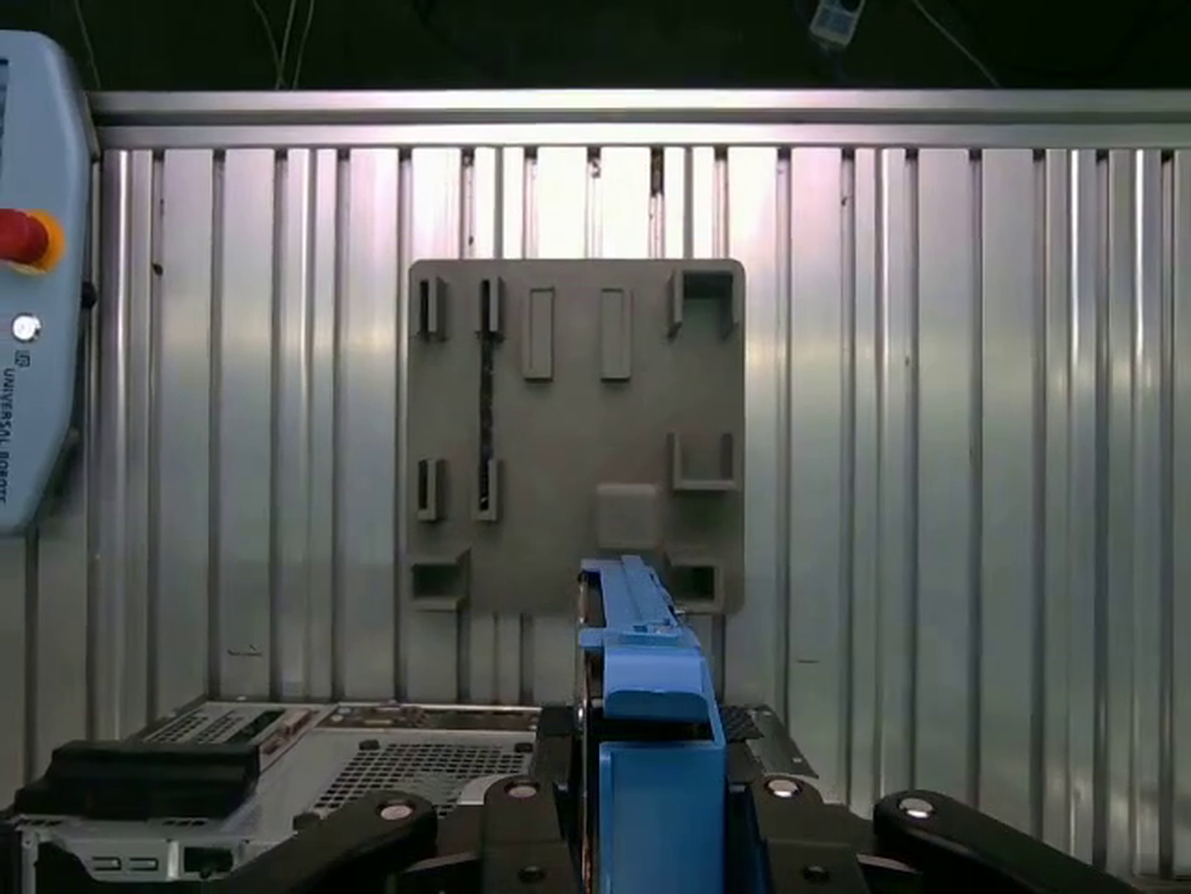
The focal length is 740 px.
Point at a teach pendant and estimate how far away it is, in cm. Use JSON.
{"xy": [28, 282], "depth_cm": 42.7}
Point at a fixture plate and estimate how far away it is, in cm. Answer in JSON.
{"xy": [579, 431], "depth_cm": 45.3}
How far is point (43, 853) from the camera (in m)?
0.30
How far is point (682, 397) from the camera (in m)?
0.45
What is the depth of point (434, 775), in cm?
35.5
